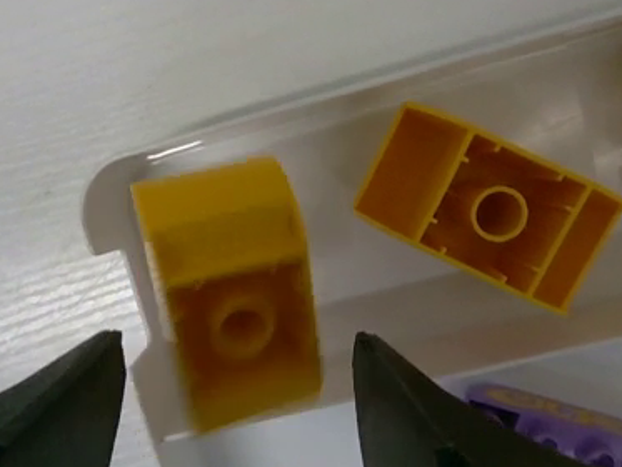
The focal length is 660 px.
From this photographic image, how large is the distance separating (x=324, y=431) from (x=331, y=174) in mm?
83

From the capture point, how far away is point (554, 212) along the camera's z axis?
0.16 meters

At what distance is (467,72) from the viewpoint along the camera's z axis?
195 mm

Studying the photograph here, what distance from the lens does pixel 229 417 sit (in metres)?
0.16

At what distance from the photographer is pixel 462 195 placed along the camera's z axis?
166 millimetres

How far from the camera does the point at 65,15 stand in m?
0.20

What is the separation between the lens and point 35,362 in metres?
0.21

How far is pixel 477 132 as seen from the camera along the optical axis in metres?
0.16

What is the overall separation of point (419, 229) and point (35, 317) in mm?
132

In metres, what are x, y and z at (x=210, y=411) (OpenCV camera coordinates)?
(-0.024, 0.043, 0.156)

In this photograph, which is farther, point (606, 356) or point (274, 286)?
point (606, 356)

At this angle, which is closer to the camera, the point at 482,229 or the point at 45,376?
the point at 45,376

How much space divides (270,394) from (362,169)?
0.248 ft

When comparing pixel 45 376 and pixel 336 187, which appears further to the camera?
pixel 336 187

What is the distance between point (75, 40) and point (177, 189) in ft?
0.25

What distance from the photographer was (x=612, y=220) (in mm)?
164

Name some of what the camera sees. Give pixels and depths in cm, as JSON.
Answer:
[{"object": "upturned yellow brick", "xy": [489, 207], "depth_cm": 16.9}, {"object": "blurred yellow brick", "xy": [220, 287], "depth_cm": 15.6}]

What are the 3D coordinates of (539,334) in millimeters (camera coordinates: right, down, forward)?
(67, 30, 196)
